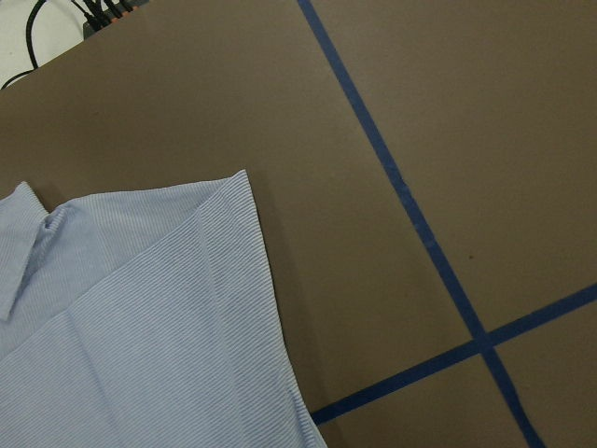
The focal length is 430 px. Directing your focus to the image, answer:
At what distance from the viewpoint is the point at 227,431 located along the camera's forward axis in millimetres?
318

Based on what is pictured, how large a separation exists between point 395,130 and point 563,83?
128mm

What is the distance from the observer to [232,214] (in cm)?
34.9

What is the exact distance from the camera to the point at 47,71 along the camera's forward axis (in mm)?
423

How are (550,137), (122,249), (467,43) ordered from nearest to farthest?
(550,137) → (467,43) → (122,249)

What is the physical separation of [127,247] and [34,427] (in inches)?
6.53

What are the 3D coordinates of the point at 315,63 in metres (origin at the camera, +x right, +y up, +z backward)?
(0.014, 0.136, -0.368)

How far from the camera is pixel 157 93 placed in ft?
1.290

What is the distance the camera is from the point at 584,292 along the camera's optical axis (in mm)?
297

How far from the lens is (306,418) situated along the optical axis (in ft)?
1.013

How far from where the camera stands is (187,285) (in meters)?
0.351

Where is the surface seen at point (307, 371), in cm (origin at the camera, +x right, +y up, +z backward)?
(0.6, -11.2, -32.4)

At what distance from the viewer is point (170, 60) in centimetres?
39.7

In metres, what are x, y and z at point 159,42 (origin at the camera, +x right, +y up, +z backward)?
(-0.130, 0.168, -0.402)

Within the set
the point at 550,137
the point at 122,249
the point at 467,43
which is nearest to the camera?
the point at 550,137

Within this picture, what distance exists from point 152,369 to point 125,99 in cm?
24.1

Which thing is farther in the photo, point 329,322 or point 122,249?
point 122,249

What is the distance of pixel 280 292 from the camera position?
0.340 metres

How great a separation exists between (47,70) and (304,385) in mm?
383

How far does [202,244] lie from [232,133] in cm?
9.9

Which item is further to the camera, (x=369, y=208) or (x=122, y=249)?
(x=122, y=249)

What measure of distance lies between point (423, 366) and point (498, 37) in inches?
10.24

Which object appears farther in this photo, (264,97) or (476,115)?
(264,97)
